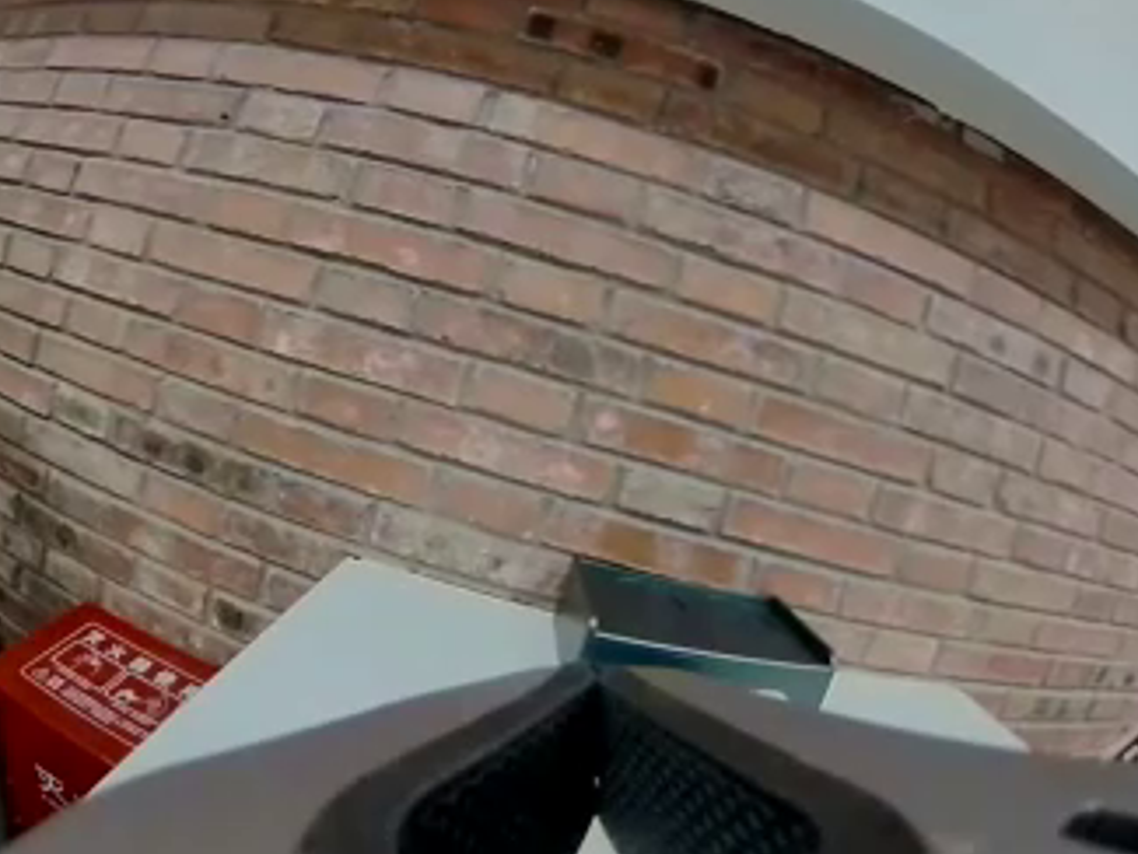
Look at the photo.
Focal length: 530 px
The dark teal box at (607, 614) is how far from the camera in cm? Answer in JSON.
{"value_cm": 44.7}
